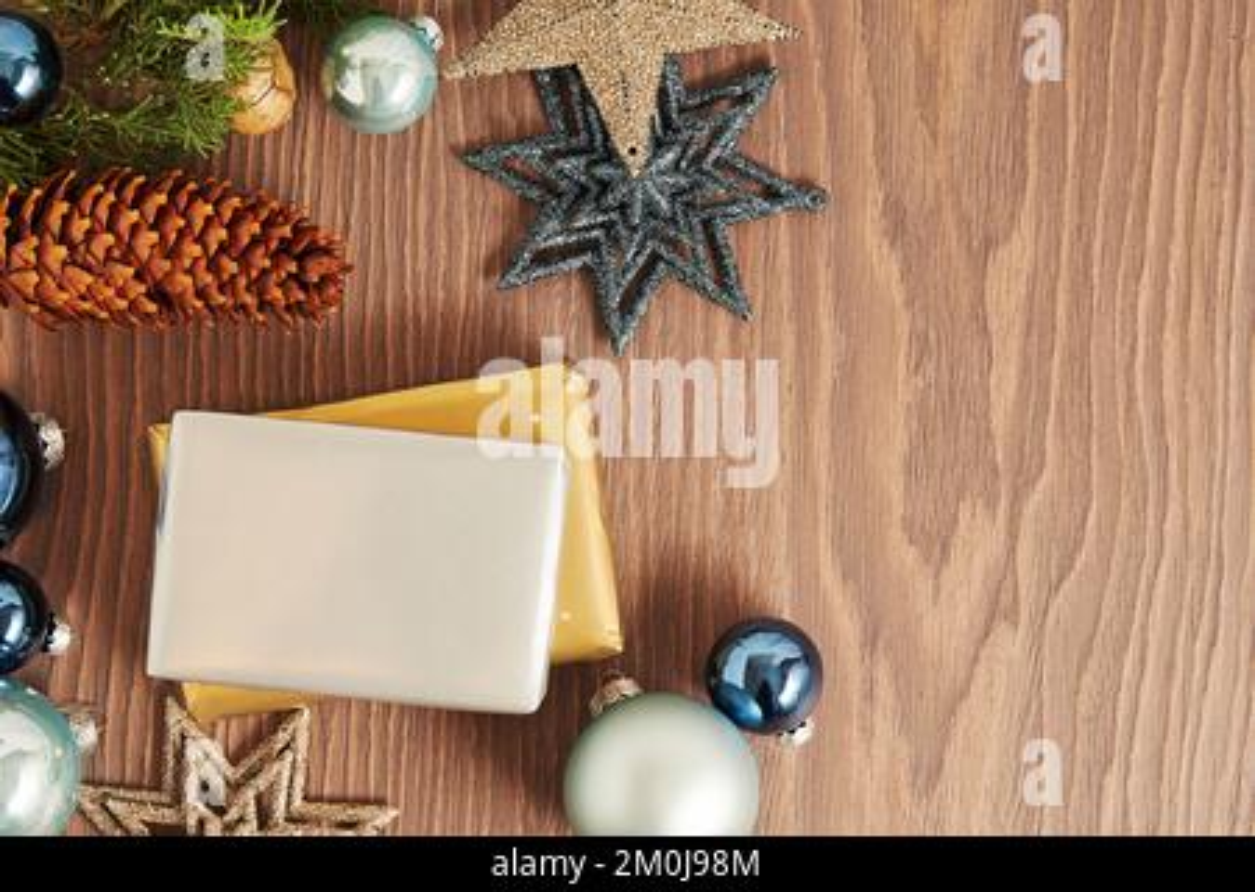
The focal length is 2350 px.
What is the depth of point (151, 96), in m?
0.733
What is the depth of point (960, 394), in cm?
76.6
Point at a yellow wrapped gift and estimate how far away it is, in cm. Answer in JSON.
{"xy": [506, 422], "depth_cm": 75.0}
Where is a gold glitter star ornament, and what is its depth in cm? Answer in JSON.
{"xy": [227, 790], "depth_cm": 76.4}
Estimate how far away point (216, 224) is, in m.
0.720
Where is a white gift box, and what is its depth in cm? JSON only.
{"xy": [355, 564], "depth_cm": 73.0}
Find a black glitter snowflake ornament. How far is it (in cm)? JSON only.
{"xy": [642, 202], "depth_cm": 76.3}
